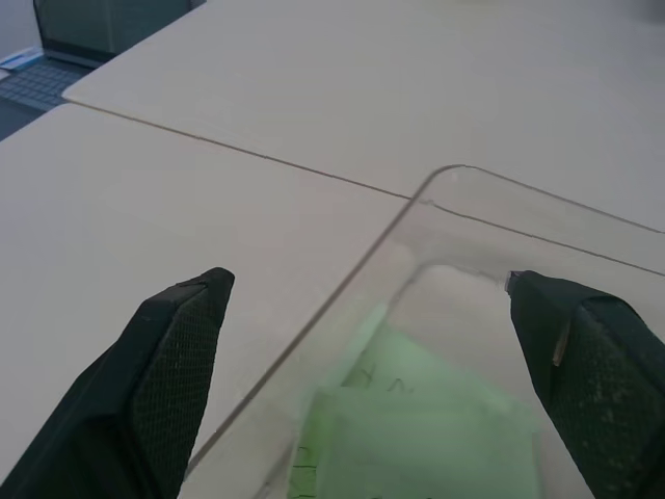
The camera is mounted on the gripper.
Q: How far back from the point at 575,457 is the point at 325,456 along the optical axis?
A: Approximately 0.056 metres.
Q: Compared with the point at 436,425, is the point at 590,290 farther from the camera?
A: Nope.
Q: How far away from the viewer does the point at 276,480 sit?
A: Around 0.128 metres.
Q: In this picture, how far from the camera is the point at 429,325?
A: 0.174 metres, roughly.
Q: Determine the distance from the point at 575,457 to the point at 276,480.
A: Best guess: 0.089 metres.
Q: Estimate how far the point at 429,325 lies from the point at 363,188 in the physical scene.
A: 0.092 metres or so.
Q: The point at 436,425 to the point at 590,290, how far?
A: Just about 0.085 metres.
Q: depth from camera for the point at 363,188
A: Around 0.231 metres.
